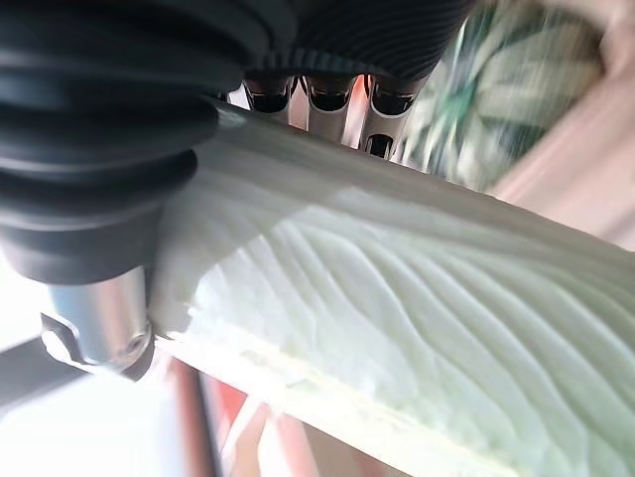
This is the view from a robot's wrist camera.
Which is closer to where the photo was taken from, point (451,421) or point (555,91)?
Going with point (451,421).

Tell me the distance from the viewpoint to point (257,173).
The camera is 95 millimetres from point (257,173).

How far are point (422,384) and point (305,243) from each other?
Around 50 millimetres.

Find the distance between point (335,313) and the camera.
Approximately 89 millimetres.

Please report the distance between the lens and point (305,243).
Depth: 93 millimetres.

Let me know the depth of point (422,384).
86 millimetres, roughly.

